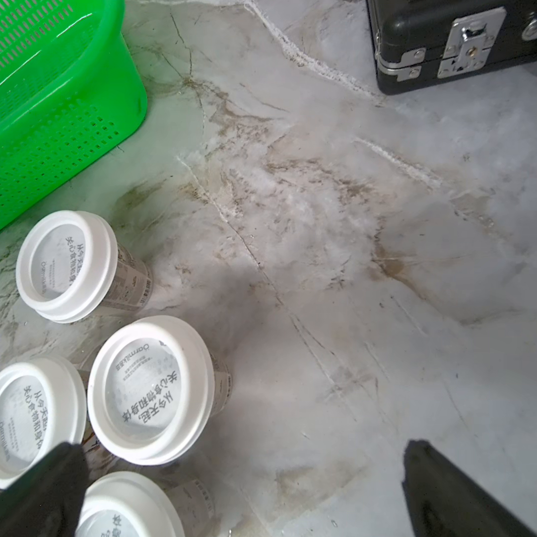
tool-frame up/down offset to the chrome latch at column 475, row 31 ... Up 11.7 centimeters.
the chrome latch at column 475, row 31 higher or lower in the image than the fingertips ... Higher.
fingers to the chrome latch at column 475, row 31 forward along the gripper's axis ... 17.8 centimeters.
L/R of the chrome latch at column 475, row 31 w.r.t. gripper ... Right.
